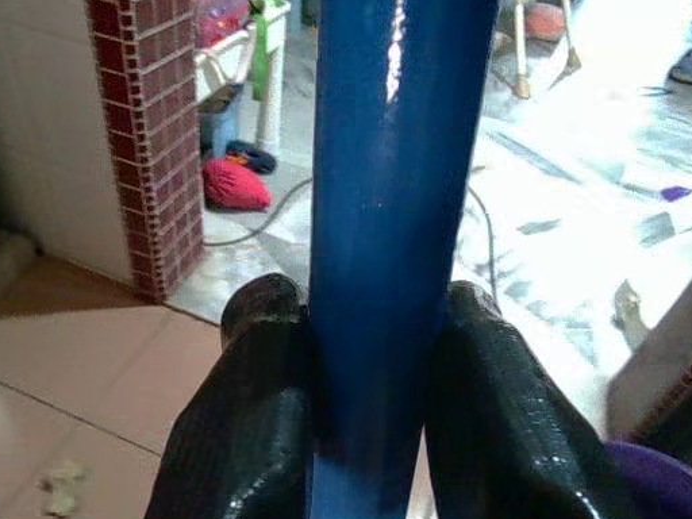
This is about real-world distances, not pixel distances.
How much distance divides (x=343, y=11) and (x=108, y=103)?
0.881 meters

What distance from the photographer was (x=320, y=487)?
3.62 inches

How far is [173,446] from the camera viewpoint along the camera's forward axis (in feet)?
0.201

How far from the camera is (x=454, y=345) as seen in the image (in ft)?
0.256

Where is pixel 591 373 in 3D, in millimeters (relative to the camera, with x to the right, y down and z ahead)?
(477, 223, 1096)

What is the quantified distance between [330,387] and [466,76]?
46 mm

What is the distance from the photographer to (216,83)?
3.610 ft

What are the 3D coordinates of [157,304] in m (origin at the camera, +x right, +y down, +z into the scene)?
(-0.379, 0.090, 1.080)

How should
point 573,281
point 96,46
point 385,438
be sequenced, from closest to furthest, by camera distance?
1. point 385,438
2. point 96,46
3. point 573,281

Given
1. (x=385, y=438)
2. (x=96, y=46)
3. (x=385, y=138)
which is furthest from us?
(x=96, y=46)

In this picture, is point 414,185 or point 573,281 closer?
point 414,185

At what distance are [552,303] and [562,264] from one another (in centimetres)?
15.3

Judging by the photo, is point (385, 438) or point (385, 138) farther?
point (385, 438)

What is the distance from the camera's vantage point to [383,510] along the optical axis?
9.7 centimetres

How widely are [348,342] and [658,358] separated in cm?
99.2

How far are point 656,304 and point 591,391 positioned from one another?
9.71 inches

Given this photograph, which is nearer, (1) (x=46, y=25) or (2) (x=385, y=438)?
(2) (x=385, y=438)

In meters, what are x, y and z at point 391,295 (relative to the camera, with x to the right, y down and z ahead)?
(0.006, 0.005, 0.072)

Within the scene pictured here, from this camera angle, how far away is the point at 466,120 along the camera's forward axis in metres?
0.066

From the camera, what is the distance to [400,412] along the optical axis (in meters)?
0.083

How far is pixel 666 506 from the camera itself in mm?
636

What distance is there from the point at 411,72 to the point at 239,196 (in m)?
1.281

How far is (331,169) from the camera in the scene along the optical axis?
68 millimetres
